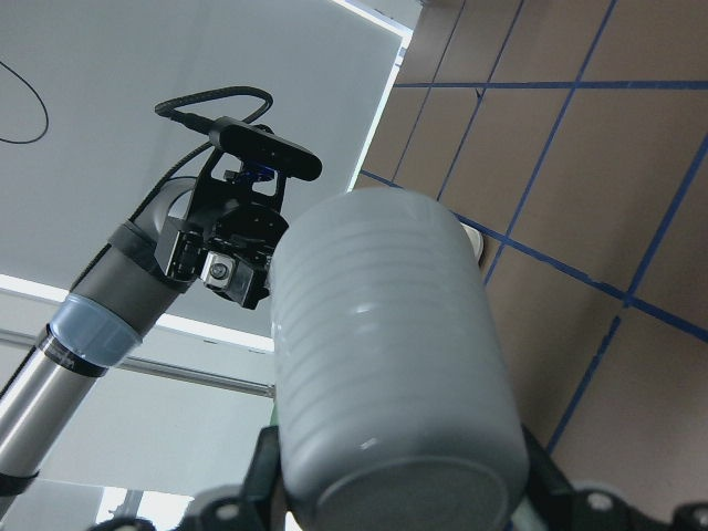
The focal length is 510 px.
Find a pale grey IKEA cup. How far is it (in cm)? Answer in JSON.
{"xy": [402, 437], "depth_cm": 10.8}
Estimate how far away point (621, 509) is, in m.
0.10
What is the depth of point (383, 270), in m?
0.14
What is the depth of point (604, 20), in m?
0.72
